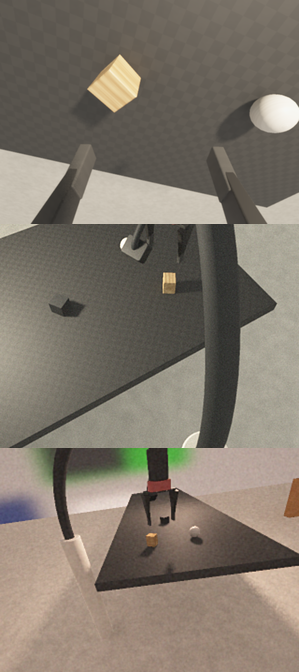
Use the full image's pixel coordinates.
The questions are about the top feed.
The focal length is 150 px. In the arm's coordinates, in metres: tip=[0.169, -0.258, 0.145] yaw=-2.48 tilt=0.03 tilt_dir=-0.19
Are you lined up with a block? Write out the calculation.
Block: pixel (116, 84)
Spot straight below the gripper: (153, 93)
Error right in the picture ≈ -0.030 m
Error up in the picture ≈ 0.031 m
Picture right, in the arm's axes = (cos(yaw), sin(yaw)) = (cos(-2.48), sin(-2.48)) = (-0.789, -0.614)
Picture up, in the arm's axes = (-sin(yaw), cos(yaw)) = (0.614, -0.789)
Move = error right · picture right + error up · picture up = -0.030 · (-0.789, -0.614) + 0.031 · (0.614, -0.789) = (0.043, -0.006) m
Goal = tip + move = (0.169, -0.258) + (0.043, -0.006) = (0.212, -0.264) m
Distance to move = √(0.043² + (-0.006)²) = 0.043 m
Lined up (within 0.02 m)? 0.043 ≥ 0.02, so no
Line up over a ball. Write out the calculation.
Ball: pixel (274, 113)
Spot straight below the gripper: (153, 93)
Error right in the picture ≈ 0.114 m
Error up in the picture ≈ 0.002 m
Picture right, in the arm's axes = (cos(yaw), sin(yaw)) = (cos(-2.48), sin(-2.48)) = (-0.789, -0.614)
Picture up, in the arm's axes = (-sin(yaw), cos(yaw)) = (0.614, -0.789)
Move = error right · picture right + error up · picture up = 0.114 · (-0.789, -0.614) + 0.002 · (0.614, -0.789) = (-0.089, -0.072) m
Goal = tip + move = (0.169, -0.258) + (-0.089, -0.072) = (0.080, -0.330) m
Distance to move = √((-0.089)² + (-0.072)²) = 0.114 m
Lined up before the move (within 0.02 m)? 0.114 ≥ 0.02, so no
